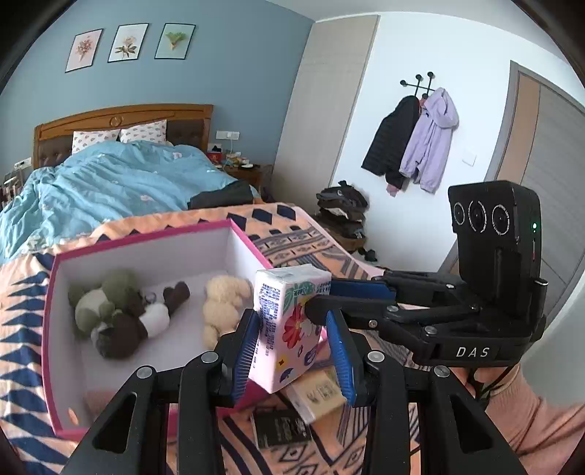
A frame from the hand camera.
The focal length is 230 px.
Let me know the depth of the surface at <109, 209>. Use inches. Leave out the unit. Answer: 24.0
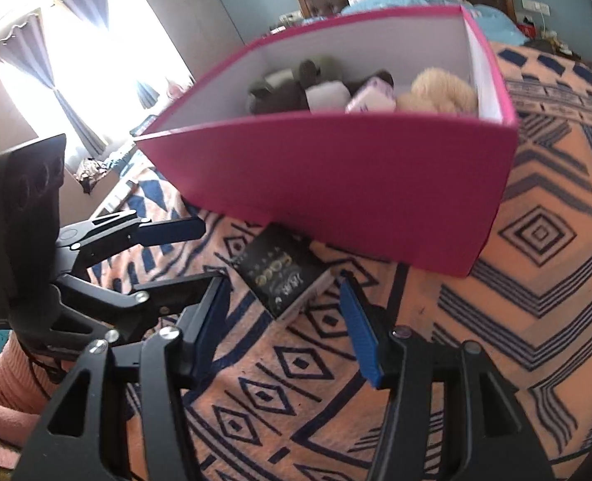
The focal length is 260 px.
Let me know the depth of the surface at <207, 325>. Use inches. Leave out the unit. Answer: 3.3
